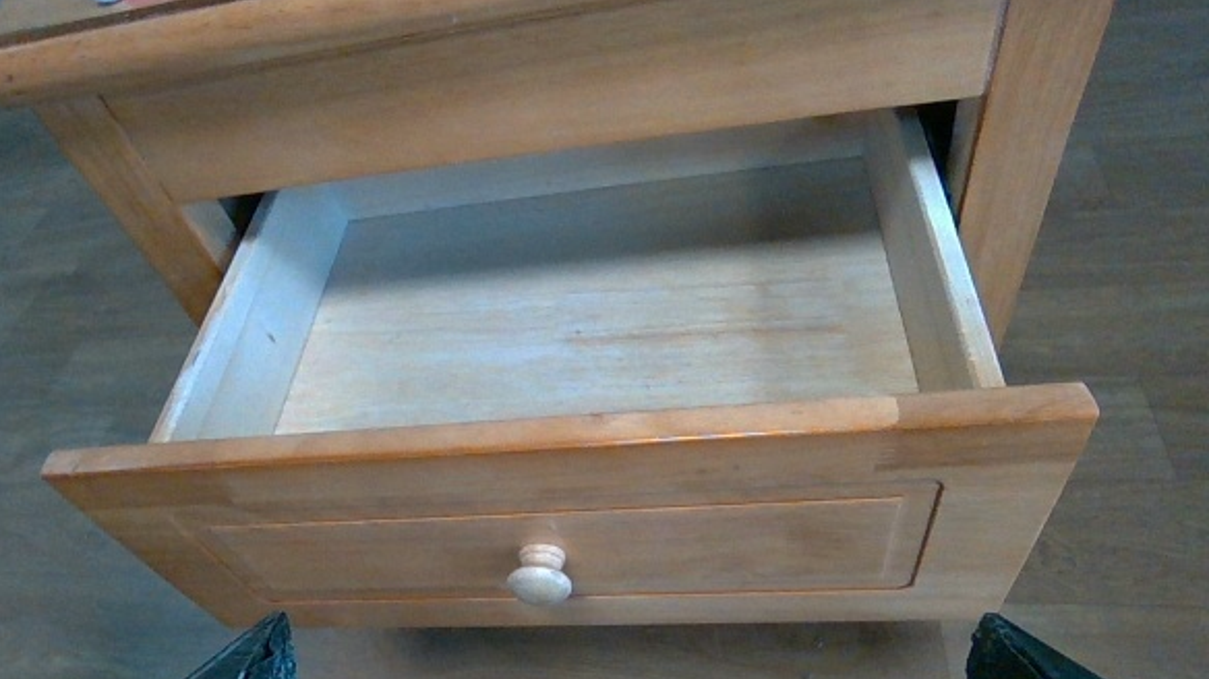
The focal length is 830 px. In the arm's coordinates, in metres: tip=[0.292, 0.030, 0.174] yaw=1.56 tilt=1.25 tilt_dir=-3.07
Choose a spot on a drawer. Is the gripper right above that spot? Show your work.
Drawer: at (570, 433)
Where the gripper would land: below the picture
Error right in the picture ≈ -0.026 m
Error up in the picture ≈ 0.135 m
Picture right, in the arm's axes = (cos(yaw), sin(yaw)) = (cos(1.56), sin(1.56)) = (0.011, 1.000)
Picture up, in the arm's axes = (-sin(yaw), cos(yaw)) = (-1.000, 0.011)
Move = error right × picture right + error up × picture up = -0.026 × (0.011, 1.000) + 0.135 × (-1.000, 0.011) = (-0.135, -0.025) m
Goal = tip + move = (0.292, 0.030) + (-0.135, -0.025) = (0.157, 0.005) m
Length of the move = √((-0.135)² + (-0.025)²) = 0.137 m
Lined up (within 0.02 m)? 0.137 ≥ 0.02, so no
